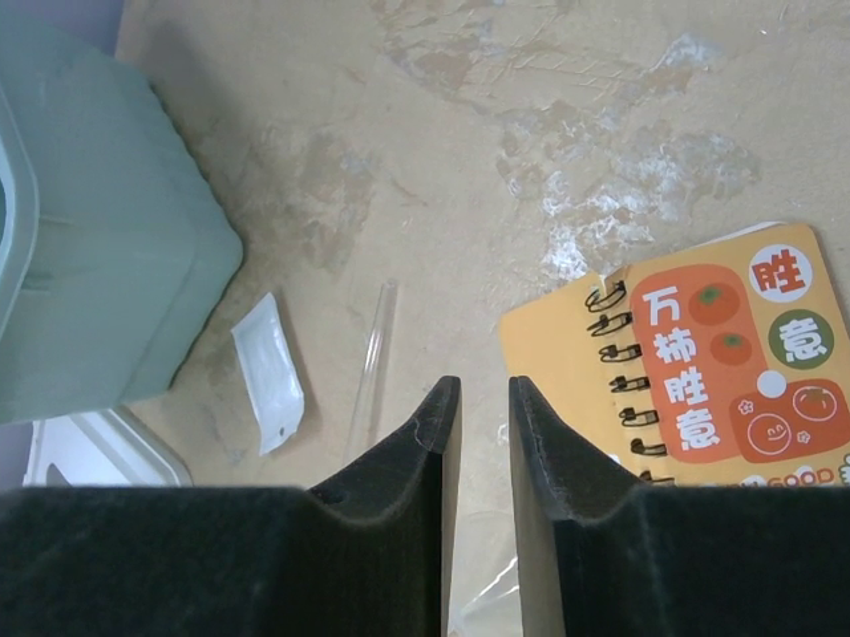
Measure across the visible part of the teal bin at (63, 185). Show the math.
Actual size ≈ 28.3 cm
Opposite edges: (79, 41), (79, 410)
Apparent size = 410 - 41 = 369 px
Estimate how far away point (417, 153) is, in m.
0.328
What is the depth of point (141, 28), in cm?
51.7
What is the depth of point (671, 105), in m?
0.247
